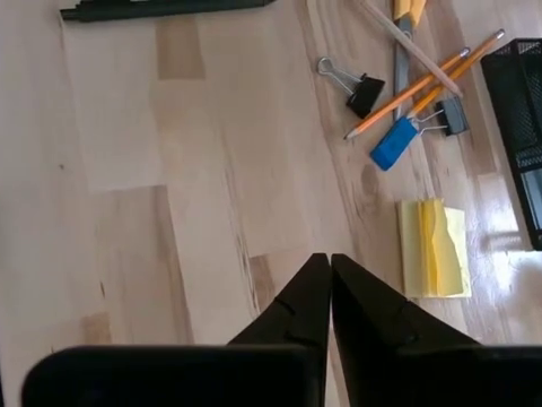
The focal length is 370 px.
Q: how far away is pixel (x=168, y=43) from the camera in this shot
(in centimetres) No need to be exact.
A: About 25 centimetres
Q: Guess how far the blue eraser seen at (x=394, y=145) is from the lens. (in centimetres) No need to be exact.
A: About 29 centimetres
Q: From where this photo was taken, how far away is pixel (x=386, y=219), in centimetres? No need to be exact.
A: About 29 centimetres
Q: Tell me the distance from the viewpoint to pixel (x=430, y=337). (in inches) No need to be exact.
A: About 2 inches
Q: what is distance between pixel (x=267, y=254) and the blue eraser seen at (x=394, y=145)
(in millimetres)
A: About 139 millimetres
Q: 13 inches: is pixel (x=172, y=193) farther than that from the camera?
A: No
